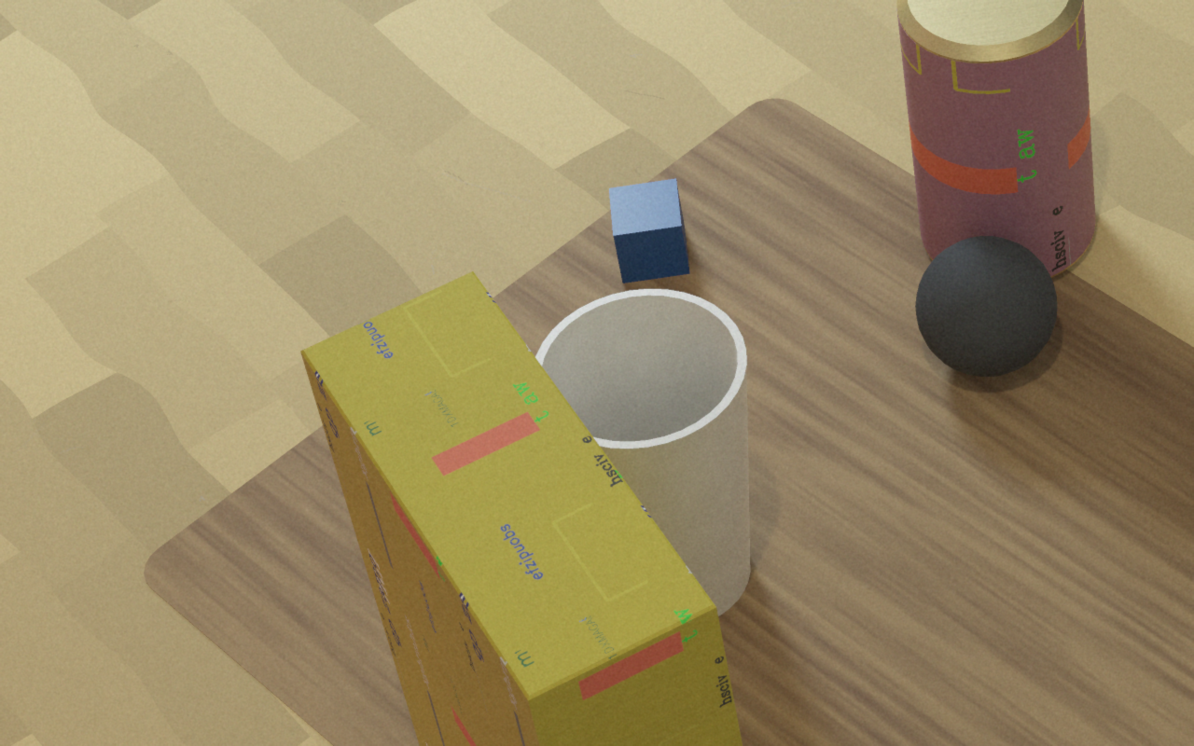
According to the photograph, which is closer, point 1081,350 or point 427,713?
point 427,713

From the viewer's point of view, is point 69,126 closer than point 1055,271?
No

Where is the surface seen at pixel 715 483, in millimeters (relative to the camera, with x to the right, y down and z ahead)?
(40, 37, 1145)

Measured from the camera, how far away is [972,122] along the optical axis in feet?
4.015

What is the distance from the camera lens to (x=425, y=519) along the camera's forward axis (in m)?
0.958

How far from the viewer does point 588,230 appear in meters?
1.342

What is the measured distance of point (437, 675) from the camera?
1.042m

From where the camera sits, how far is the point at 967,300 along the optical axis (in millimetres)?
1225

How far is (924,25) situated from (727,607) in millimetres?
216

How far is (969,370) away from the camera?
124.0 cm

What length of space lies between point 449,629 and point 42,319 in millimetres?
420

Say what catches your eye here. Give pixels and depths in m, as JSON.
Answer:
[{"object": "cup", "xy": [660, 391], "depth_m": 1.190}, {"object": "ball", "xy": [986, 306], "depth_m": 1.223}]

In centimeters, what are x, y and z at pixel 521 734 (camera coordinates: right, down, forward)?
(-2.1, 9.9, 94.4)

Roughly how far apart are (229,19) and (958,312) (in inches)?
15.40

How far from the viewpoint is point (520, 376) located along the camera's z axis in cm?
99.1

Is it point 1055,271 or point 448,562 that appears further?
point 1055,271

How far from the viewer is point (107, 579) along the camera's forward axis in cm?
125.5

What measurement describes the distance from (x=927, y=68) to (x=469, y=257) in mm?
217
